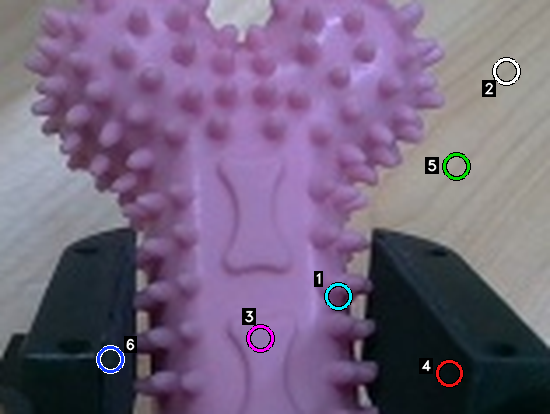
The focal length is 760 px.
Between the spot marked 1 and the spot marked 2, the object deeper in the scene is the spot marked 2.
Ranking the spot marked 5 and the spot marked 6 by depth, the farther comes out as the spot marked 5.
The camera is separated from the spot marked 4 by 7.9 cm.
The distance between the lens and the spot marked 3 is 8.3 cm.
